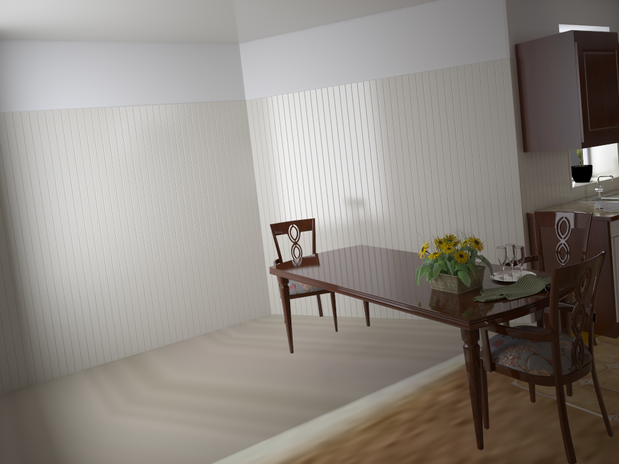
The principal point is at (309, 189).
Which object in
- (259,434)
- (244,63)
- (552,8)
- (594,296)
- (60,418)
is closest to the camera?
(594,296)

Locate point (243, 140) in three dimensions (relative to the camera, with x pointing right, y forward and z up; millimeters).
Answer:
(-582, 4738, 433)

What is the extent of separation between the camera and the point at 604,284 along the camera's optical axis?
3506 millimetres

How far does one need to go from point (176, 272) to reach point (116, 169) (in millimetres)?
966

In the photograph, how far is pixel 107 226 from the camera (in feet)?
13.5

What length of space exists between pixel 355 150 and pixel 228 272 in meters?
1.54

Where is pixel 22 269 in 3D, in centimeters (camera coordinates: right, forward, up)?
(-204, 380, -57)

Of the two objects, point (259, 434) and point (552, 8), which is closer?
point (259, 434)

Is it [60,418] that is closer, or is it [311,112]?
[60,418]

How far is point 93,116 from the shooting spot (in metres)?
4.05

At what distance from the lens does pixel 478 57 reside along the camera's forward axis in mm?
3904

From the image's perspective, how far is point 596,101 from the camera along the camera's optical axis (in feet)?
11.8

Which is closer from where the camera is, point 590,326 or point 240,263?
point 590,326

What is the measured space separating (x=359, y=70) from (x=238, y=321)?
2399 mm

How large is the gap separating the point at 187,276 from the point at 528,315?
8.86ft

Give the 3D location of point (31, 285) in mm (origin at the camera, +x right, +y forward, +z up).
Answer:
(-1993, 3833, -690)

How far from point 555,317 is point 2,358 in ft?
11.8

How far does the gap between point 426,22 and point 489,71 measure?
2.00 feet

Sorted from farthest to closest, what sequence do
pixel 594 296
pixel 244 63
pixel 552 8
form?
pixel 244 63
pixel 552 8
pixel 594 296

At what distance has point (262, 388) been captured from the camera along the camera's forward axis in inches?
132

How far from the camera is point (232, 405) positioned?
317cm

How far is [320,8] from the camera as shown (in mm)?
3824

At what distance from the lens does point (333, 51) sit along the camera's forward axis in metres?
4.36
